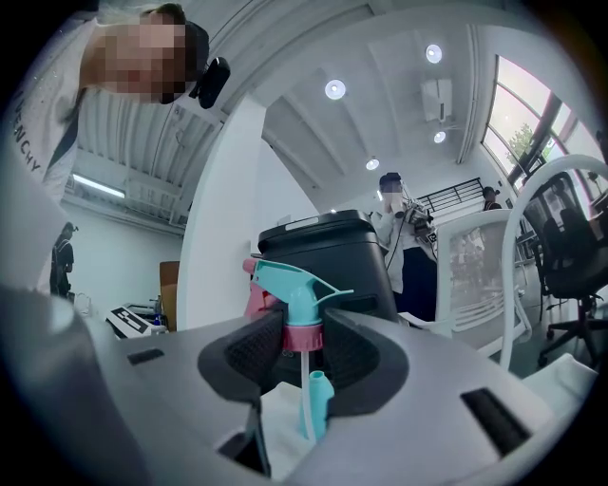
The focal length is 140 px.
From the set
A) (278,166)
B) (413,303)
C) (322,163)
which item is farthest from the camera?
(322,163)

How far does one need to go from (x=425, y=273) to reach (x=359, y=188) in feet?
17.72

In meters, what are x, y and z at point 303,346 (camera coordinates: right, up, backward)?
(0.000, -0.075, -0.088)

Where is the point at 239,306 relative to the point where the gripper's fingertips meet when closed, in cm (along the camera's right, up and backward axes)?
(-22.8, -18.9, -37.0)

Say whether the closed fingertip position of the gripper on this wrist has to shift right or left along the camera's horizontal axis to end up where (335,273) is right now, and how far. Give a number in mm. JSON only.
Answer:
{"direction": "right", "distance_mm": 116}

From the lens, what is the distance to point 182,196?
194.4cm

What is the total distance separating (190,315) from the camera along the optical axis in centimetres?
32.9

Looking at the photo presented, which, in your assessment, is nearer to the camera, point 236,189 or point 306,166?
point 236,189

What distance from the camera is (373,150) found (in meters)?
4.29

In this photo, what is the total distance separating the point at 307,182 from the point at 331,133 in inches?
87.95

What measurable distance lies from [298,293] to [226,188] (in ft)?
2.04

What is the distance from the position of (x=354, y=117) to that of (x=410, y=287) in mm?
4666

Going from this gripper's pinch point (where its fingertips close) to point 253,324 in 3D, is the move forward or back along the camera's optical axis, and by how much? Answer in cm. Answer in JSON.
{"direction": "back", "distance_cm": 3.5}

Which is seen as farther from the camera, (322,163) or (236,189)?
(322,163)

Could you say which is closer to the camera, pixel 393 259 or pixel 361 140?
pixel 393 259

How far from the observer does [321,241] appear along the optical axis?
0.53m

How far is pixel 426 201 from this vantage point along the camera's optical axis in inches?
162.16

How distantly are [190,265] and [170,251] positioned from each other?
12.781ft

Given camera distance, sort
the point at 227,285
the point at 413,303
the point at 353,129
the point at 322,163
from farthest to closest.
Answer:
the point at 322,163 > the point at 353,129 > the point at 413,303 > the point at 227,285

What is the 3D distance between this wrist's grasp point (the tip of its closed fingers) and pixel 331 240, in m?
0.43

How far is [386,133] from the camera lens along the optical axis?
362.9 cm

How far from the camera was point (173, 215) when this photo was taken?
7.809ft

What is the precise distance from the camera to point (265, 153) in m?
2.58

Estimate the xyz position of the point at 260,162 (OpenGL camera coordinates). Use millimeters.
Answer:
(-759, 1381, -2306)

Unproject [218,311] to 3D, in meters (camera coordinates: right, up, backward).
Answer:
(-0.280, -0.236, -0.407)

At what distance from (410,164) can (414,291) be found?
18.733ft

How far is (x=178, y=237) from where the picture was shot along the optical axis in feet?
10.06
